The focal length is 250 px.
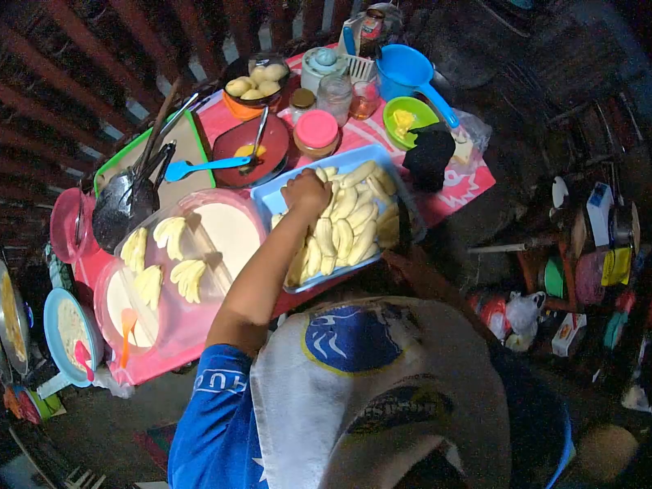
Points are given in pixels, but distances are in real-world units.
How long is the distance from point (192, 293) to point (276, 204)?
26.3 centimetres

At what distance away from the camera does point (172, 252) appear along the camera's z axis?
433mm

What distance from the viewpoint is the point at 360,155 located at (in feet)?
1.825

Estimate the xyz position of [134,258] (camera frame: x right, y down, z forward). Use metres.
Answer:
(-0.405, 0.030, 0.419)

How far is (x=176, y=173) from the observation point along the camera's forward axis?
524 mm

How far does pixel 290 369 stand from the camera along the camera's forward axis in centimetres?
20.5

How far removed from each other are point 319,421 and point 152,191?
642 mm

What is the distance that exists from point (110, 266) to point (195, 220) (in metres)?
0.276

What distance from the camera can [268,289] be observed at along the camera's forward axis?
327 millimetres

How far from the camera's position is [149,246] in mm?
444

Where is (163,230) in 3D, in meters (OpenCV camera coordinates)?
(-0.327, -0.028, 0.430)

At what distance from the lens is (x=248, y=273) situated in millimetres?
323

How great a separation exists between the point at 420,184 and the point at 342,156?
19.2 cm

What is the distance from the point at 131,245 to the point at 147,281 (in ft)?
0.300

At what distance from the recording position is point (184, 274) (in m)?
0.424

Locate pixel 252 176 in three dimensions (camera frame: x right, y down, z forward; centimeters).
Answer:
(-16.8, -15.8, 54.7)

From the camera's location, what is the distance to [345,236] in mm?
493
